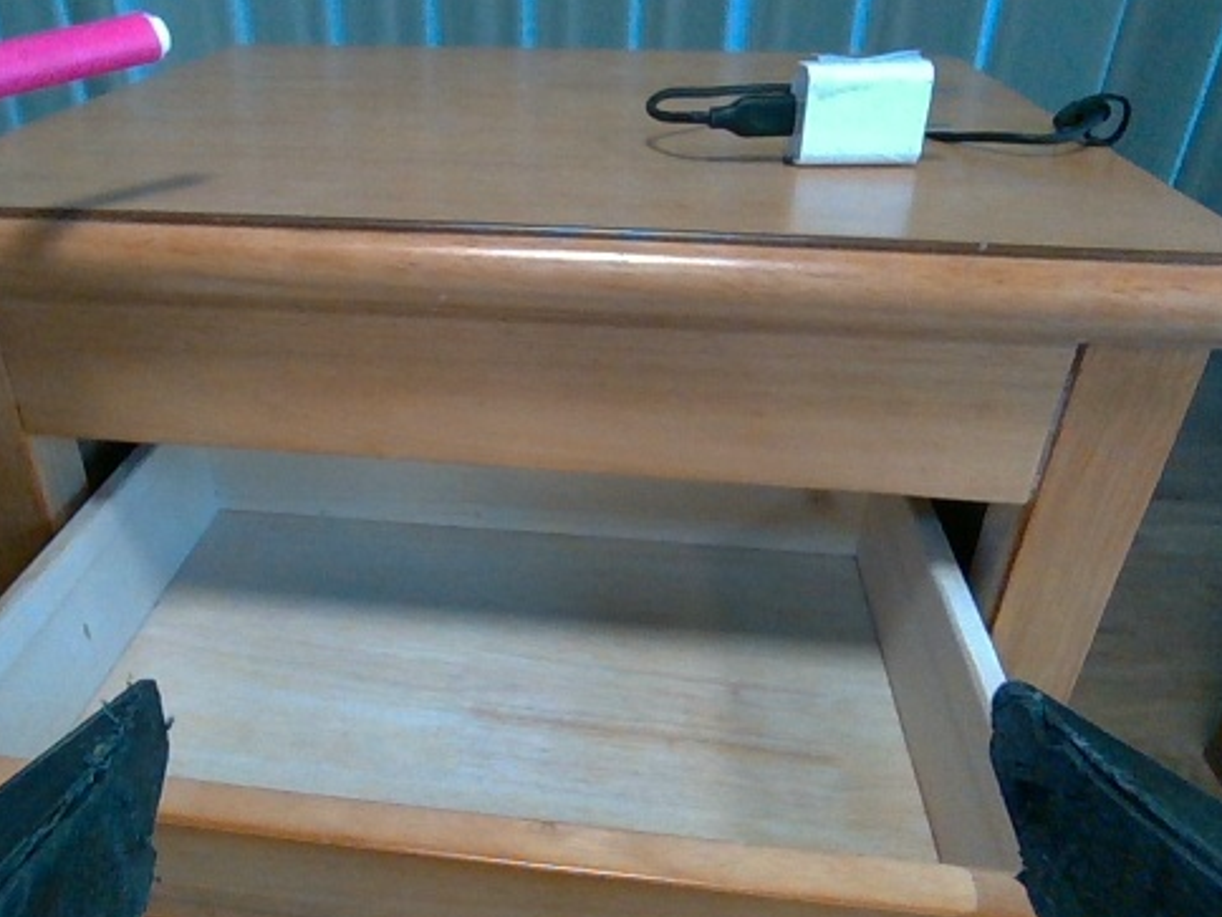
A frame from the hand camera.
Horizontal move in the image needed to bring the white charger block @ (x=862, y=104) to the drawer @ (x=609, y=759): left.
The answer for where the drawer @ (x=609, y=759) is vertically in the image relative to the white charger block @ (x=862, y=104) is down.
